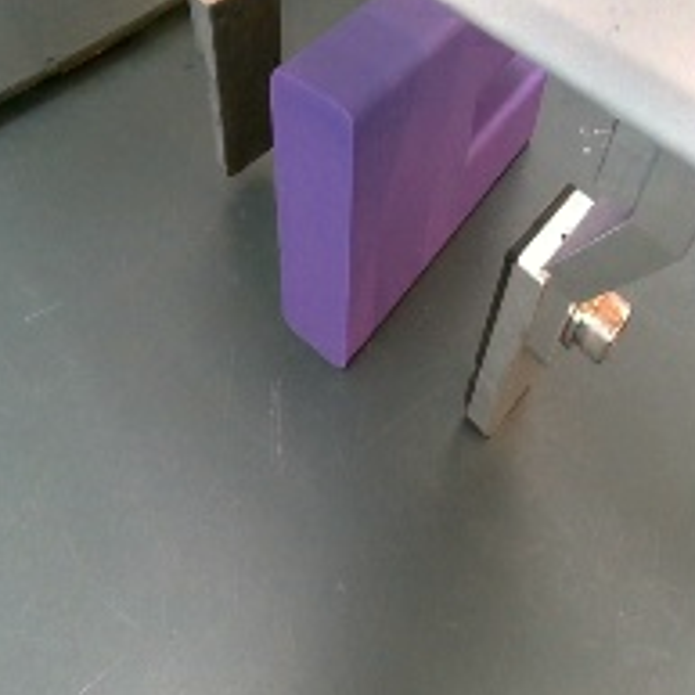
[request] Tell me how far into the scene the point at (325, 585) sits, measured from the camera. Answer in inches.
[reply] I'd estimate 4.3 in.
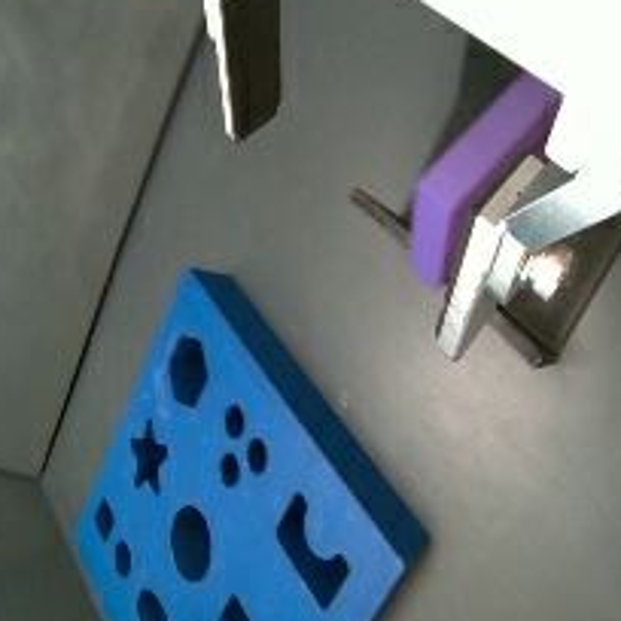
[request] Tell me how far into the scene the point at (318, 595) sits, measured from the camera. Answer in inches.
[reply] I'd estimate 12.1 in.
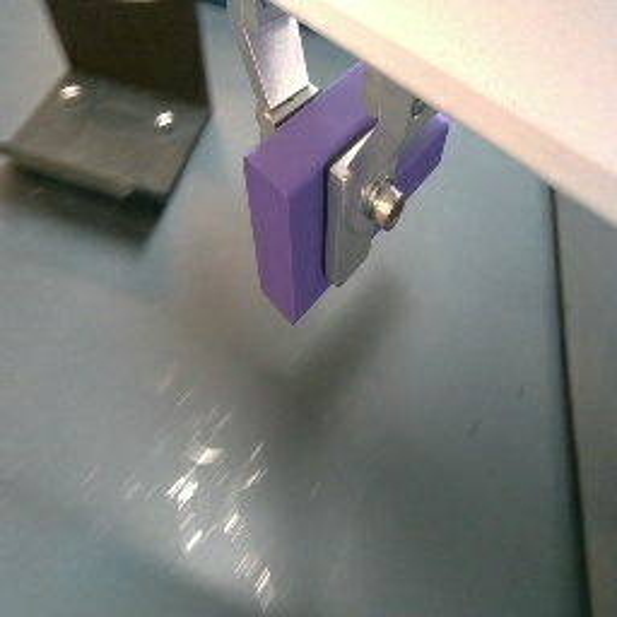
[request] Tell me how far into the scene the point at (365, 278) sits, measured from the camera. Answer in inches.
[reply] I'd estimate 9.0 in.
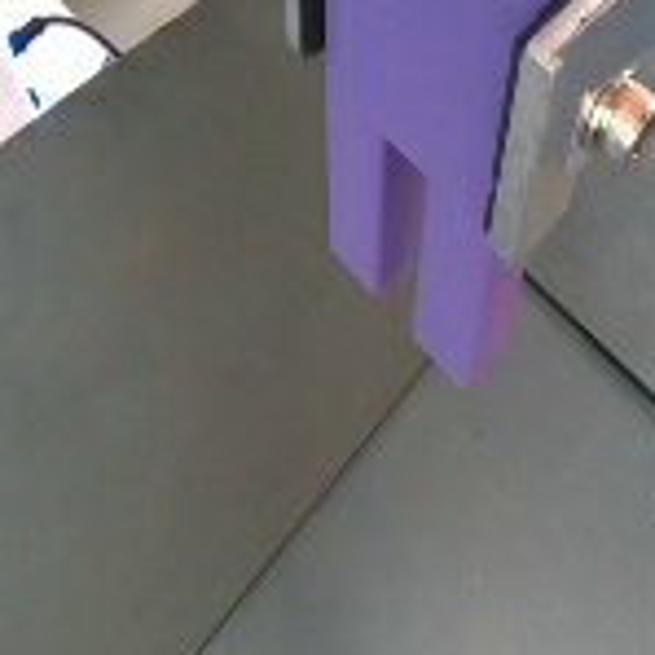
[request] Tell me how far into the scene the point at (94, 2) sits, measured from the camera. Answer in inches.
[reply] I'd estimate 31.5 in.
